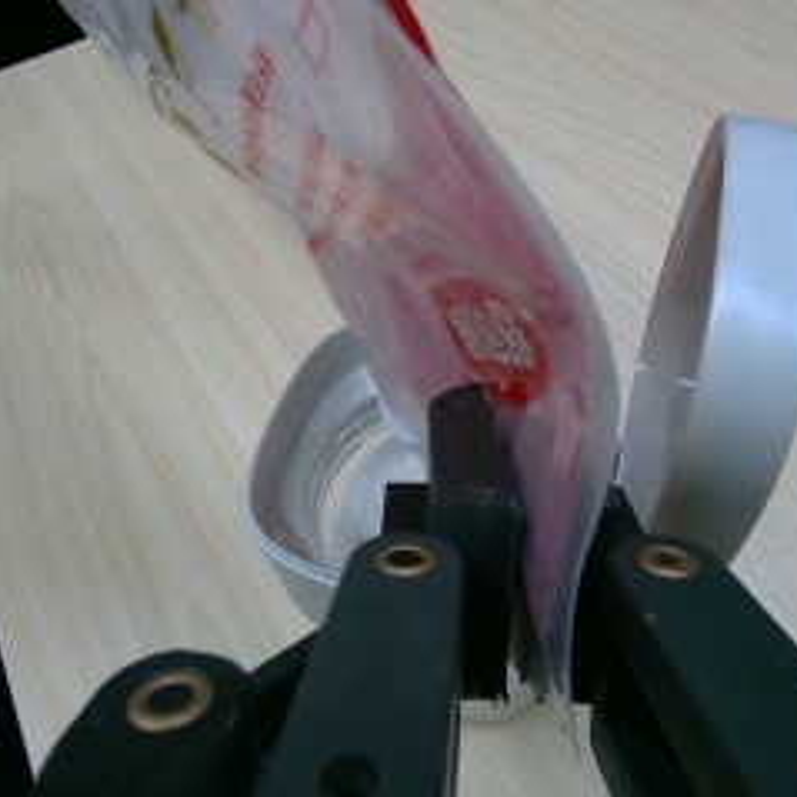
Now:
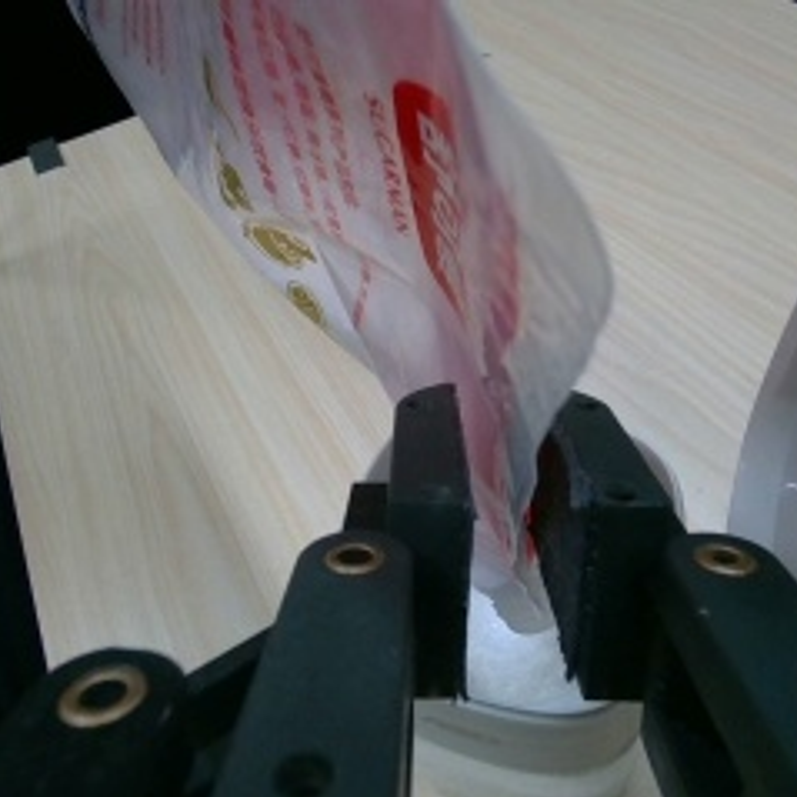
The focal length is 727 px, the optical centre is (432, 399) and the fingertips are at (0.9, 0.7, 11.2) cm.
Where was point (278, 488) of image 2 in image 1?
[213, 420]
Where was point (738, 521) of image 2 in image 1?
[636, 419]
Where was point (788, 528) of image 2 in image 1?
[679, 424]
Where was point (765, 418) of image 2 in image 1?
[661, 322]
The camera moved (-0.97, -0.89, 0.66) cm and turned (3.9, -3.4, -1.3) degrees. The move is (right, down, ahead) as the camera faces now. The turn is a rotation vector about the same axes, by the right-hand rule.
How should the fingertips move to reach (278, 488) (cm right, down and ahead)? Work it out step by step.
In image 1: (213, 420)
Lens distortion: small
With the camera's turn undone = (213, 420) rotated by (-3.9, 3.4, 1.3) degrees = (258, 465)
Disparity in y = 465 - 488 = -23 px
Pixels from centre = 465 - 399 = 66 px
Depth = (focal length · move down - pixels from centre · move ahead) / disparity = (727 · (-0.89) - 66 · 0.66) / (-23) = (-647.03 - 43.56) / (-23) = -690.59 / (-23) = 30.0 cm
Right of the camera = (x - centre x) · depth / focal length = (278 - 432) · 30.0 / 727 = -6.4 cm
Down from the camera = (y - centre y) · depth / focal length = (488 - 399) · 30.0 / 727 = 3.7 cm
From the fingertips = (right, down, depth) - fingertips = (-6.4, 3.7, 30.0) - (0.9, 0.7, 11.2) = (-7.3, 3.0, 18.8) cm
Between the fingers? no
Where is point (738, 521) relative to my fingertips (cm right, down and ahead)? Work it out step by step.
In image 1: (636, 419)
Lens distortion: small
With the camera's turn undone = (636, 419) rotated by (-3.9, 3.4, 1.3) degrees = (683, 475)
Disparity in x = 683 - 738 = -55 px
Pixels from centre = 683 - 432 = 251 px
Depth = (focal length · move right - pixels from centre · move ahead) / disparity = (727 · (-0.97) - 251 · 0.66) / (-55) = (-705.19 - 165.66) / (-55) = -870.85 / (-55) = 15.8 cm
Right of the camera = (x - centre x) · depth / focal length = (738 - 432) · 15.8 / 727 = 6.7 cm
Down from the camera = (y - centre y) · depth / focal length = (521 - 399) · 15.8 / 727 = 2.7 cm
From the fingertips = (right, down, depth) - fingertips = (6.7, 2.7, 15.8) - (0.9, 0.7, 11.2) = (5.8, 2.0, 4.6) cm
Between the fingers? no
